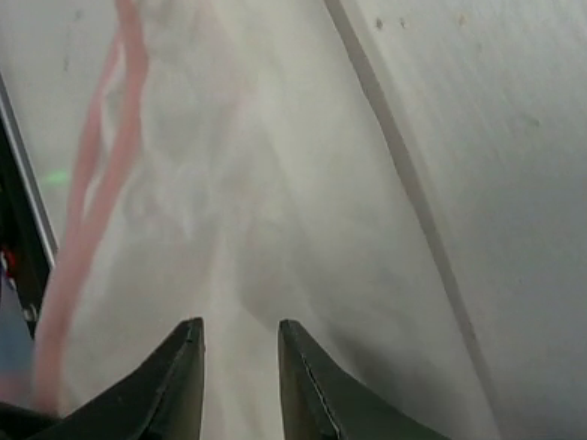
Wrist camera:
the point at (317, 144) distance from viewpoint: 140 millimeters
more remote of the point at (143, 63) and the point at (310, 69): the point at (143, 63)
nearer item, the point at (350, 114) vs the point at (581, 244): the point at (581, 244)
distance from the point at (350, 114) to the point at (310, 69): 16 millimeters
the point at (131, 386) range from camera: 93 millimeters
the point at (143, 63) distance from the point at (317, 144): 82 millimeters
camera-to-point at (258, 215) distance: 157 millimeters
